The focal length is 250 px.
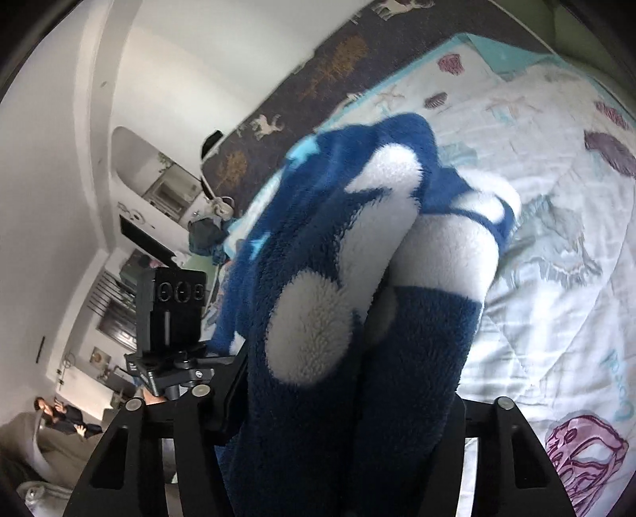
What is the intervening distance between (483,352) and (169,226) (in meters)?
3.468

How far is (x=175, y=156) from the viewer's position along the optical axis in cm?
158.2

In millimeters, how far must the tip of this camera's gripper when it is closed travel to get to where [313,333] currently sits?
73

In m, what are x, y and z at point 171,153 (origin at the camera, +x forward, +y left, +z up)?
(1.552, 1.224, 1.037)

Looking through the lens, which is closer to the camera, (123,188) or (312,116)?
(312,116)

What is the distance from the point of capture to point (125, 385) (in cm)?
338.4

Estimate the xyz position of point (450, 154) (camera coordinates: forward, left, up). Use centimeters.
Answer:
(25.6, -17.0, 16.3)

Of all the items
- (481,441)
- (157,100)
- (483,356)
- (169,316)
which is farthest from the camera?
(157,100)

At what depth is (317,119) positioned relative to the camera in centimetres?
86.4

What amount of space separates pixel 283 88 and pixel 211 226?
2.933ft

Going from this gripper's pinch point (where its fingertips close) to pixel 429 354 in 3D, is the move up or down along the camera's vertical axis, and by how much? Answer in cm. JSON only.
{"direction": "up", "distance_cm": 1.8}

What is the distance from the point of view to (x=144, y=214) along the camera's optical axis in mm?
2604

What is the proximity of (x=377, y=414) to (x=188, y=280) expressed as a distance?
0.229 m

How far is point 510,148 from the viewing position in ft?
0.636

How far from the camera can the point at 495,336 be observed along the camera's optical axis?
0.119 meters

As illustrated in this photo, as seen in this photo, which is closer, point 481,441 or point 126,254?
point 481,441

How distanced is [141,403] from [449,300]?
0.103m

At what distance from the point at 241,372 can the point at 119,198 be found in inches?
145.07

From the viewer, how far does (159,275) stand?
0.192 m

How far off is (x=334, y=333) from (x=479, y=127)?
0.375 metres

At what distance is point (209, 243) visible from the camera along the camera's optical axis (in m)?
1.355

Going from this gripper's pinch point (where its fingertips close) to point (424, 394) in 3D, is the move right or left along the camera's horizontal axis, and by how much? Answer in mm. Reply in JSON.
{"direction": "right", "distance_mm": 25}

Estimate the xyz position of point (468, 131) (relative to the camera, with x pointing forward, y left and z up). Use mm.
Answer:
(260, -217, 216)

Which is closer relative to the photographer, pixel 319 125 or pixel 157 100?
pixel 319 125

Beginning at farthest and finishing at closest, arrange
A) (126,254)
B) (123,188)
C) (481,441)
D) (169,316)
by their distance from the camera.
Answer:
(126,254), (123,188), (169,316), (481,441)

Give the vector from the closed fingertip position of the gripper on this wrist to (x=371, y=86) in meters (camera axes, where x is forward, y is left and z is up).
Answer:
(0.518, -0.178, 0.709)

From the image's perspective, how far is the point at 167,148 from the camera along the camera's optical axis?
1520 millimetres
